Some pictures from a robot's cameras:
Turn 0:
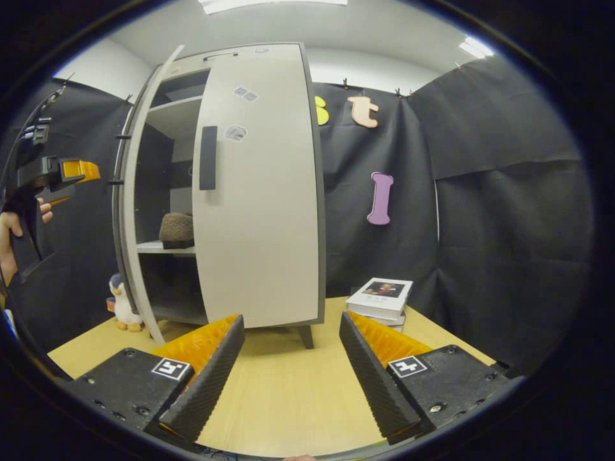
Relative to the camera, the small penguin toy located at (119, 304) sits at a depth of 40.7 cm.
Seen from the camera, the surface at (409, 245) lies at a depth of 99.6 cm.
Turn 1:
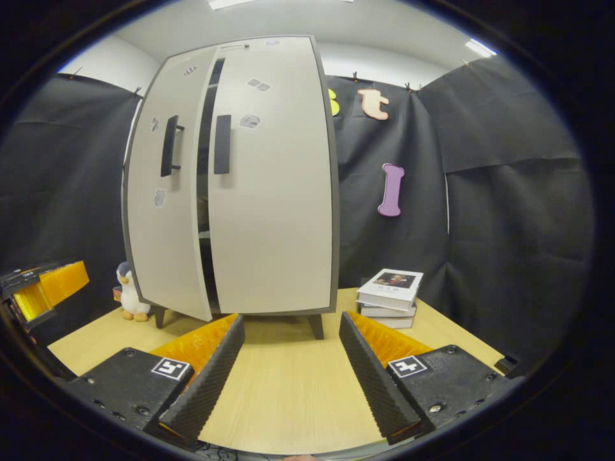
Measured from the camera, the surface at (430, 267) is 98.2 cm away.
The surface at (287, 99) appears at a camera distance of 36.1 cm.
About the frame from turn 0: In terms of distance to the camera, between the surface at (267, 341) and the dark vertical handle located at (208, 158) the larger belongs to the surface at (267, 341).
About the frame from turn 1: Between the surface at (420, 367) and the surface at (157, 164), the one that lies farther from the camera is the surface at (157, 164).
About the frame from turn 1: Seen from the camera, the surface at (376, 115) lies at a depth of 91.3 cm.
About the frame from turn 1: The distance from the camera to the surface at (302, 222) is 40.1 cm.
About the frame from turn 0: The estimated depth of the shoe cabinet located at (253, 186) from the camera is 37.4 cm.
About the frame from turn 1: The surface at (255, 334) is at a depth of 46.8 cm.
